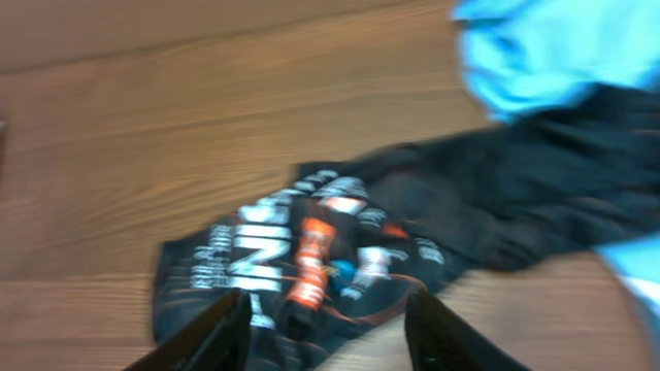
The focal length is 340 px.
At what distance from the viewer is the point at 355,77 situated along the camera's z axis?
1.505ft

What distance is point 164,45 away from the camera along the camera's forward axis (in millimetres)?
561

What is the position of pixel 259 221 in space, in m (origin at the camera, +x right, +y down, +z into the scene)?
(-0.075, 0.041, 0.372)

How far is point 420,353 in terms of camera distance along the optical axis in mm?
83

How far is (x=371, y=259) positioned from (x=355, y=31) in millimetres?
335

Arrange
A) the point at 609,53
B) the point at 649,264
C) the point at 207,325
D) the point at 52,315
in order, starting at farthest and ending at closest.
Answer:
the point at 52,315
the point at 609,53
the point at 649,264
the point at 207,325

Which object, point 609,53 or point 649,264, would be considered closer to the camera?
point 649,264

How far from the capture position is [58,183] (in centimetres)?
49.4

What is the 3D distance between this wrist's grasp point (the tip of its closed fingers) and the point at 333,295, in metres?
0.25

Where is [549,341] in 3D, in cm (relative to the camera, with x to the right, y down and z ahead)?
(20.4, 14.5, 30.5)

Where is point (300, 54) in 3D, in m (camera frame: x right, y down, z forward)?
(-0.039, -0.193, 0.495)

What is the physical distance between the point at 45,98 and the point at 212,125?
0.34 metres

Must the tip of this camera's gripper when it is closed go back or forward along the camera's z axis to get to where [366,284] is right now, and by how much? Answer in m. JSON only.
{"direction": "forward", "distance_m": 0.245}

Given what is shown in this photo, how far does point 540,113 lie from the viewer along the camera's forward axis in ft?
1.16

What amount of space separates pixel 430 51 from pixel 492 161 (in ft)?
0.62

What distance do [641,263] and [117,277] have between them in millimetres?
560

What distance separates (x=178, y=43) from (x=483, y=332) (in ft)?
1.96

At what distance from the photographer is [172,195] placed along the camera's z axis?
17.56 inches

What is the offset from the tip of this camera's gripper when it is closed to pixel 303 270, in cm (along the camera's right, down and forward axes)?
(-2.3, 5.3, 24.5)

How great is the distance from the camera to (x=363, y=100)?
0.44 meters

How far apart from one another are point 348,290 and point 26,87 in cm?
67.9

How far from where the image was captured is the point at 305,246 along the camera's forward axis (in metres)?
0.35

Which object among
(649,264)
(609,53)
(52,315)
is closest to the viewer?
(649,264)

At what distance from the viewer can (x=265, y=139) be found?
450mm

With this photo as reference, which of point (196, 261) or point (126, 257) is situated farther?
point (126, 257)

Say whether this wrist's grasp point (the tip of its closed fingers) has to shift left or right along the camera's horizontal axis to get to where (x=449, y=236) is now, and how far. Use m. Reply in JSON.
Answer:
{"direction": "right", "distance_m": 0.125}

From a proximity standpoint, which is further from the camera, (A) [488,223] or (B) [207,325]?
(A) [488,223]
